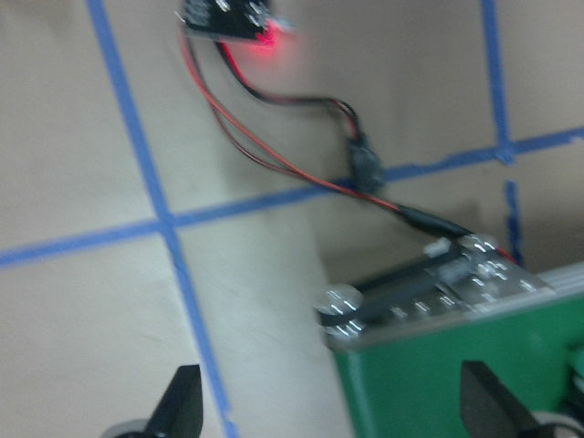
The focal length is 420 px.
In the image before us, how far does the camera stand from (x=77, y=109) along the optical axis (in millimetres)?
262

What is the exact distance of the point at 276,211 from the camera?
0.29 metres

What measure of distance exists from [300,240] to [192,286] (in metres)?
0.08

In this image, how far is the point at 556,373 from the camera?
247 millimetres

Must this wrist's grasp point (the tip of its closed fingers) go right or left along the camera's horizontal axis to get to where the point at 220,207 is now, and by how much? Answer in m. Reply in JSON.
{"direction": "left", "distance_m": 0.063}

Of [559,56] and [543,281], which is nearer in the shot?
[543,281]

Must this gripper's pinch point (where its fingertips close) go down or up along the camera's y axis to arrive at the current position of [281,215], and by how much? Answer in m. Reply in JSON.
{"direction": "up", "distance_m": 0.061}

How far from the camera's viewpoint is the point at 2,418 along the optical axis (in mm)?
312

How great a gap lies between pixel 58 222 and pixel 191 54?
5.49 inches

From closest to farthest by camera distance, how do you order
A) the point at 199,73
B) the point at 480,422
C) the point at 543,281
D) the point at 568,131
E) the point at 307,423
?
the point at 480,422 → the point at 543,281 → the point at 199,73 → the point at 568,131 → the point at 307,423

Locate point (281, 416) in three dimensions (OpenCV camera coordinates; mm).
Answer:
(-10, 151, 326)

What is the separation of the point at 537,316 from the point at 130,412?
287 mm

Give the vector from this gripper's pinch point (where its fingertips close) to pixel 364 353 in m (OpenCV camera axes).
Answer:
(0.027, 0.017, 0.076)

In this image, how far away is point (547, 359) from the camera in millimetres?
244

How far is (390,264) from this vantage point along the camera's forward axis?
0.978 feet

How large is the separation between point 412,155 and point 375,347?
128mm

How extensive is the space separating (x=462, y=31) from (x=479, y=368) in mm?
218

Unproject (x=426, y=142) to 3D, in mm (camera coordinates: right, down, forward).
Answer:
(88, -52, 283)

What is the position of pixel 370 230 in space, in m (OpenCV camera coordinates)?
(0.053, 0.007, 0.291)

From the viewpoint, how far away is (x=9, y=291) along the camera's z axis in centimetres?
28.8

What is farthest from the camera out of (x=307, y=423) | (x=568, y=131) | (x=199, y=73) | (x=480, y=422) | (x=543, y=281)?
(x=307, y=423)

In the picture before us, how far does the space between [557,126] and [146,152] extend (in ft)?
0.91

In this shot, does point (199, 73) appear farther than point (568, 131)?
No

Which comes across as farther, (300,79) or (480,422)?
(300,79)

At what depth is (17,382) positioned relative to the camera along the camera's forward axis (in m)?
0.31

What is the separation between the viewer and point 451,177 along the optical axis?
0.29m

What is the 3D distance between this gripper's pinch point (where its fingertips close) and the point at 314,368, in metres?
0.17
